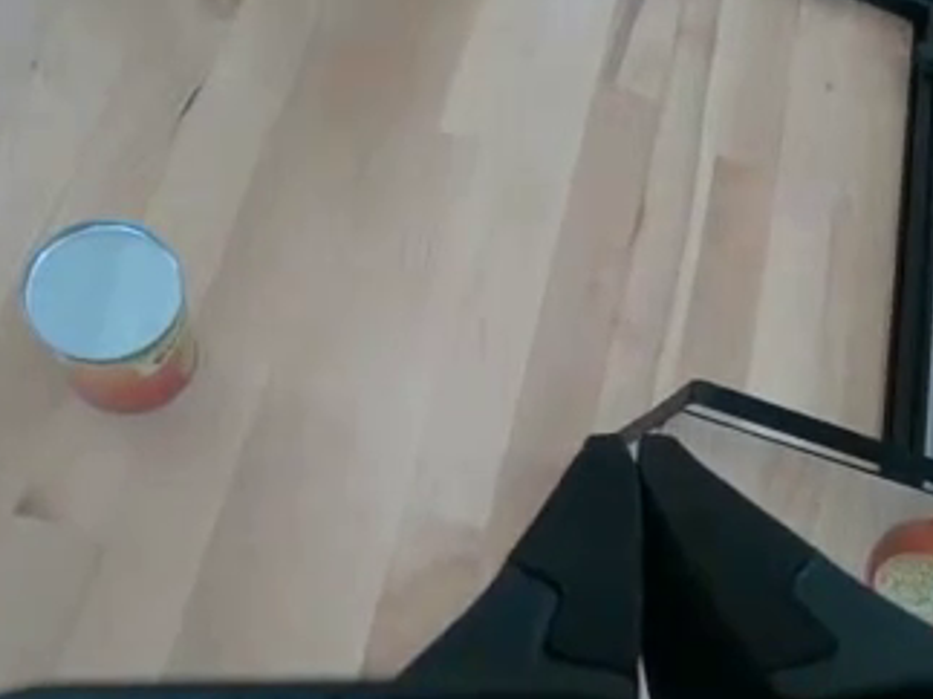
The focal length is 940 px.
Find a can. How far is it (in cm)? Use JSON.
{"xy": [105, 281], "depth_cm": 42.2}
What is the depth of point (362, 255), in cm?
56.2
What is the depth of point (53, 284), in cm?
41.6
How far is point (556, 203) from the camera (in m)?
0.61
